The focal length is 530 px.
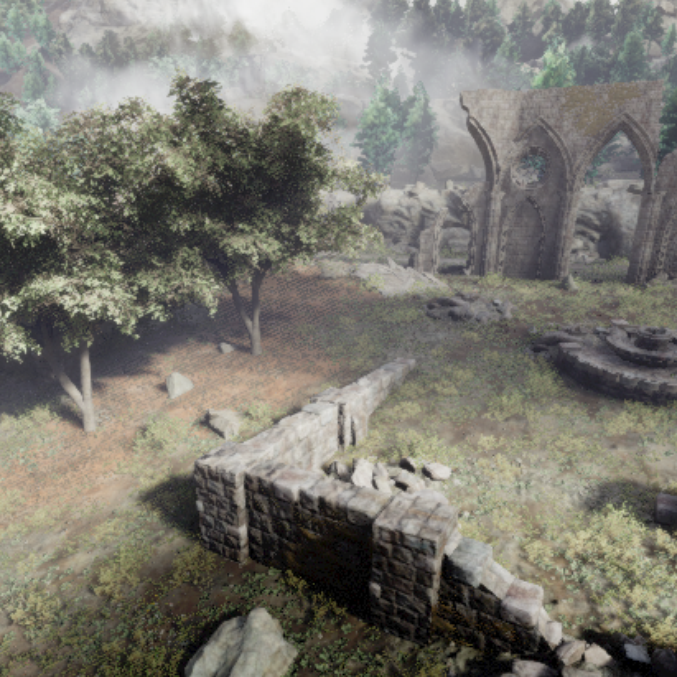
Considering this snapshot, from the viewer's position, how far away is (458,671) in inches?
358

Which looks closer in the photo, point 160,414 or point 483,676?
point 483,676

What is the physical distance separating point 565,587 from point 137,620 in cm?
917

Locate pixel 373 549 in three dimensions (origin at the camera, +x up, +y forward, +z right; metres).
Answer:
(-4.10, 9.80, 0.67)

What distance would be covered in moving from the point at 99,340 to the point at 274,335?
24.9 feet

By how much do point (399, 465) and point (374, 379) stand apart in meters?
4.21

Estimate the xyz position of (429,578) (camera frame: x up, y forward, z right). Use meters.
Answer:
(-4.46, 9.31, 1.68)

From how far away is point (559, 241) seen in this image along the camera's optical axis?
30.2 meters

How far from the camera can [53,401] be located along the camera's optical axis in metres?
18.8

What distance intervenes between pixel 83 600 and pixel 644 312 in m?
24.9

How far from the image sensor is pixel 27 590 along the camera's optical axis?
37.6 feet

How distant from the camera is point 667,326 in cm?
2287

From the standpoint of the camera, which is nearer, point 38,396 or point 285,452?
point 285,452

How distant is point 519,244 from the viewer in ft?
103

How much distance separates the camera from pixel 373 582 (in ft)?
32.7

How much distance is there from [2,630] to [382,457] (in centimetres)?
1017

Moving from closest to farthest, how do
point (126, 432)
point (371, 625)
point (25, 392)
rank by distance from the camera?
point (371, 625), point (126, 432), point (25, 392)

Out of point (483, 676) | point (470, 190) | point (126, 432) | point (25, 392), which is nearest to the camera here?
point (483, 676)

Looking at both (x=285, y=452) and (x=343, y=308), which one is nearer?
(x=285, y=452)

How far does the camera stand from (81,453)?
1652cm

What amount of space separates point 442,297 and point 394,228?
23719mm

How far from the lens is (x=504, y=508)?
12.9m

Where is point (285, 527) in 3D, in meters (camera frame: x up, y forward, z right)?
(-4.23, 11.29, -1.17)
